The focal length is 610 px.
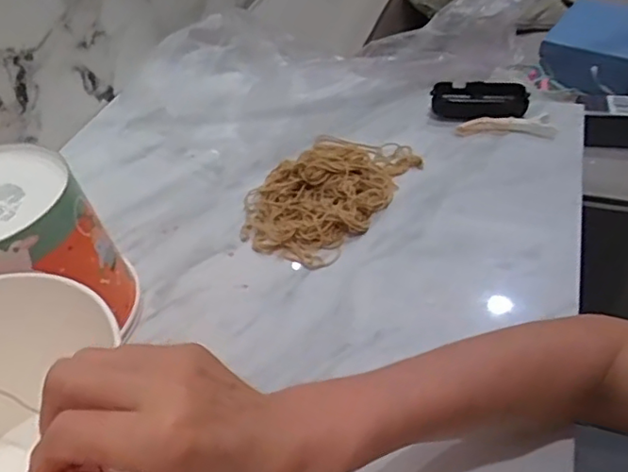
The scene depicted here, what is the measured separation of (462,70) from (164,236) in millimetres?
450

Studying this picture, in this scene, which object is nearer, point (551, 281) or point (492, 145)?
point (551, 281)

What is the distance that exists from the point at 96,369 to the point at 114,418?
0.03 metres

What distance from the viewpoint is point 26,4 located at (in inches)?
26.25

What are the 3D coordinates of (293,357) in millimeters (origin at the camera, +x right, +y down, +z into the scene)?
(-17, 100, 501)

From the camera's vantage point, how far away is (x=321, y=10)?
160.1 centimetres

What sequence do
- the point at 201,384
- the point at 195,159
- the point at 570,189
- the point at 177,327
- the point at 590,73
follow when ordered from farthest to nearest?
the point at 590,73, the point at 195,159, the point at 570,189, the point at 177,327, the point at 201,384

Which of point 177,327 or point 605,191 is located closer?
point 177,327

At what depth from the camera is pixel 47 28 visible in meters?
0.70

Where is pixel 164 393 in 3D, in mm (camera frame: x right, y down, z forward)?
(-67, 71, 275)

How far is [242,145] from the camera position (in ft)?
2.24

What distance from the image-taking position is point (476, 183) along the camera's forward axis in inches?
25.20

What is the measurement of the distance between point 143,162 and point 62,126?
0.393 ft

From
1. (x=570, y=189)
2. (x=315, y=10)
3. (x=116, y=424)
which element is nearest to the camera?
(x=116, y=424)

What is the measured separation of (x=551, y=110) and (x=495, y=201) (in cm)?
15.7

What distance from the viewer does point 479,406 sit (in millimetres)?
359

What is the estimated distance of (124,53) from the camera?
0.82 m

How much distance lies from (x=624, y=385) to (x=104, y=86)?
0.70 m

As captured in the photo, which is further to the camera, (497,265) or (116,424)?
(497,265)

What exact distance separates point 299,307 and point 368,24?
125.1 cm

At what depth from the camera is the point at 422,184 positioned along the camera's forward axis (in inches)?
25.31

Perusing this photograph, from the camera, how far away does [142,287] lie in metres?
0.56

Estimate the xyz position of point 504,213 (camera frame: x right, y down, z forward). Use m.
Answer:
(0.187, -0.022, 0.601)
